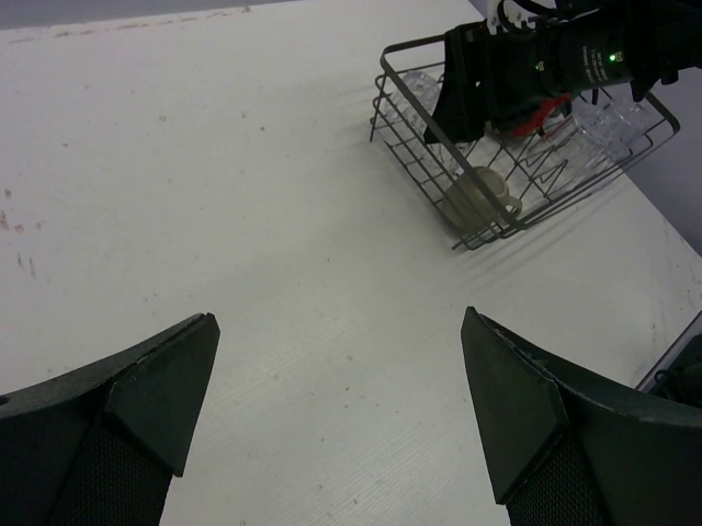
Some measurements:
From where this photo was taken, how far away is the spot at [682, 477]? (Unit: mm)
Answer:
56 mm.
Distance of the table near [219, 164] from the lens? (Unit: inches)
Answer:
18.0 in.
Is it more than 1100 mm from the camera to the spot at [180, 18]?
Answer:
No.
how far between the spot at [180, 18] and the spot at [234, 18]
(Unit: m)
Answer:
0.069 m.
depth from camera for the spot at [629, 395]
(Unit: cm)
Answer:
7.9 cm.
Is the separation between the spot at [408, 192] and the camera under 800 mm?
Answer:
Yes.
